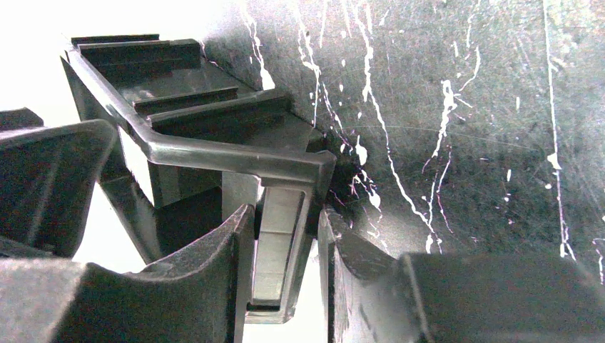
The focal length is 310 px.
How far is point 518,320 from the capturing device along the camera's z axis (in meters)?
0.03

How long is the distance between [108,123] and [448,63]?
0.17 m

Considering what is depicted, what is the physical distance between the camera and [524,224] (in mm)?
100

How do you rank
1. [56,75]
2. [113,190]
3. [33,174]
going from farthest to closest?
[56,75], [113,190], [33,174]

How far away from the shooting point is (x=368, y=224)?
151mm

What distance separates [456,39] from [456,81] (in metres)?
0.01

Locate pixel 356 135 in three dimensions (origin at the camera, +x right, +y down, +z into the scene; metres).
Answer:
(0.024, -0.018, 0.139)

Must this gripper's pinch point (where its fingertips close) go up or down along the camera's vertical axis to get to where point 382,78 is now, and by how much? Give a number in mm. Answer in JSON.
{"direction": "up", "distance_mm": 55}

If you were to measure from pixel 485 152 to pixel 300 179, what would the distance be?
0.07 metres

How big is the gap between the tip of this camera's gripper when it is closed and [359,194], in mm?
36

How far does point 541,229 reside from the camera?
0.318 ft

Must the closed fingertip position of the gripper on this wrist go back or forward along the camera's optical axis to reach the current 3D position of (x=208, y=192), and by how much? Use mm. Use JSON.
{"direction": "forward", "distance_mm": 85}

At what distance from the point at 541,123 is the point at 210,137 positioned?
0.12 metres

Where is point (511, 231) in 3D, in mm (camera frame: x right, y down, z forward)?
(71, 19, 104)

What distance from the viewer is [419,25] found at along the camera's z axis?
0.10 metres

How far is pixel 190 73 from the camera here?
0.18 m

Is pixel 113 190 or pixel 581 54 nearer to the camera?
pixel 581 54

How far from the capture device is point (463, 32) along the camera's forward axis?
0.10 m

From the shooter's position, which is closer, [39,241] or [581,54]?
[581,54]

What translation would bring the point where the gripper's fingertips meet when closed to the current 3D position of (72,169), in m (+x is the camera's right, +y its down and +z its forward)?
(-0.106, -0.020, 0.002)

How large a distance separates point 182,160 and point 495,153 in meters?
0.11

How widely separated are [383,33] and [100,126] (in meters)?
0.15

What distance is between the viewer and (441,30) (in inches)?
3.93

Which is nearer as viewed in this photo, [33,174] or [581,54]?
[581,54]

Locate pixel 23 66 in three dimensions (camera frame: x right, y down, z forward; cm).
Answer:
(-38.4, -14.9, 42.1)

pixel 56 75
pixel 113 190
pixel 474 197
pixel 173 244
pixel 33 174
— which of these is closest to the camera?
pixel 474 197

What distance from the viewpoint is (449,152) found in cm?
11.1
